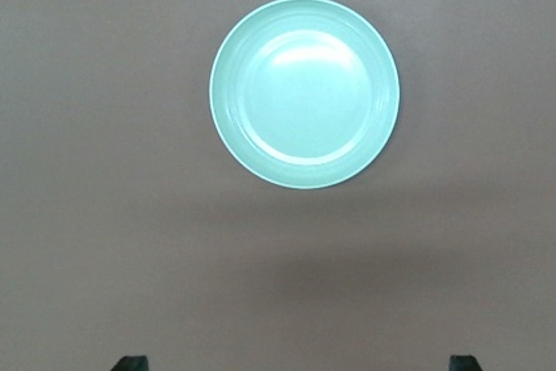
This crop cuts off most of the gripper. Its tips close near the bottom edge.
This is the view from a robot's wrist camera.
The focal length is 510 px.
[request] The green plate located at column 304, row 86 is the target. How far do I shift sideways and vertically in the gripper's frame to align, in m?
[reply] left 0.021 meters, then up 0.122 meters
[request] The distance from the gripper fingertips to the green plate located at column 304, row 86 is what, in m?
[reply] roughly 0.416 meters
